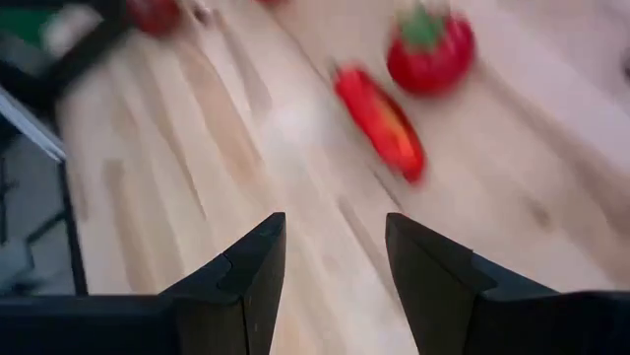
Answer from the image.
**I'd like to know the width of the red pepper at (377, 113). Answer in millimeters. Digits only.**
37

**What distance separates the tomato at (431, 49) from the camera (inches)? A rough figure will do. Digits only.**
9

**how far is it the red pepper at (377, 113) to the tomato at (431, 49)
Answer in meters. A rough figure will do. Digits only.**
0.06

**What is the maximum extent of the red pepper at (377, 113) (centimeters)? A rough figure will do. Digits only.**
12

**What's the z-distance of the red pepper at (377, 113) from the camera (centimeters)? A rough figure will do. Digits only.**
27

